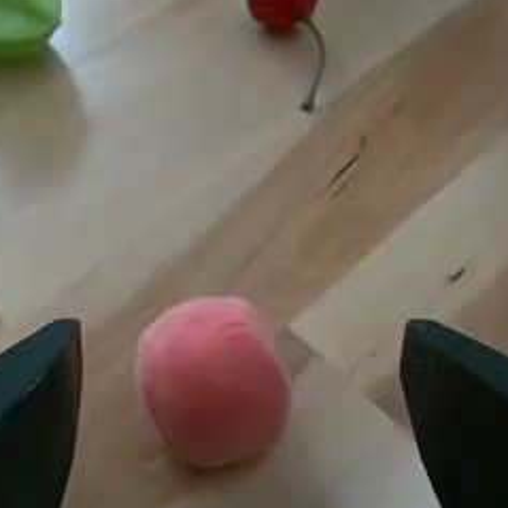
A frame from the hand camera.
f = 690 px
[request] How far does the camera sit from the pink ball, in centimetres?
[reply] 12.4
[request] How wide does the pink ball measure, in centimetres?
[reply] 2.7
